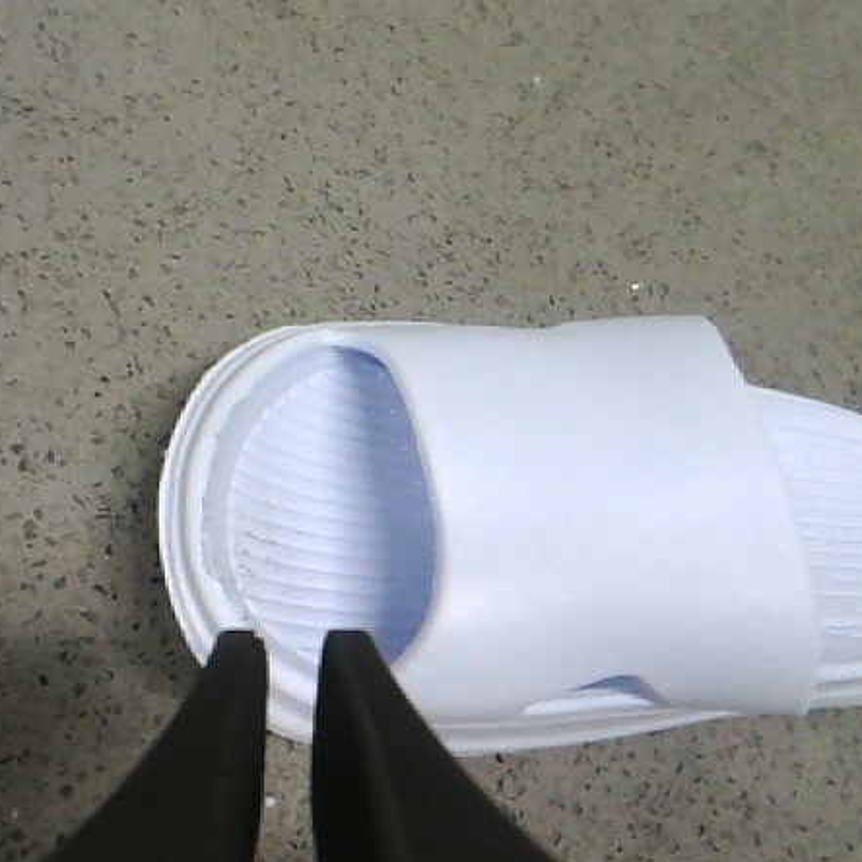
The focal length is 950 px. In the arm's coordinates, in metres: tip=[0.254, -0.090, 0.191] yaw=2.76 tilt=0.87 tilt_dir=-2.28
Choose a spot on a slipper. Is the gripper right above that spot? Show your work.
Slipper: at (589, 538)
Where the gripper would land: (129, 770)
Offset right in the picture ≈ 0.073 m
Offset up in the picture ≈ 0.041 m
Picture right, in the arm's axes = (cos(yaw), sin(yaw)) = (cos(2.76), sin(2.76)) = (-0.928, 0.372)
Picture up, in the arm's axes = (-sin(yaw), cos(yaw)) = (-0.372, -0.928)
Move = offset right × picture right + offset up × picture up = 0.073 × (-0.928, 0.372) + 0.041 × (-0.372, -0.928) = (-0.083, -0.011) m
New position = tip + move = (0.254, -0.090) + (-0.083, -0.011) = (0.171, -0.101) m
Distance to move = √((-0.083)² + (-0.011)²) = 0.084 m
Lined up (within 0.02 m)? 0.084 ≥ 0.02, so no
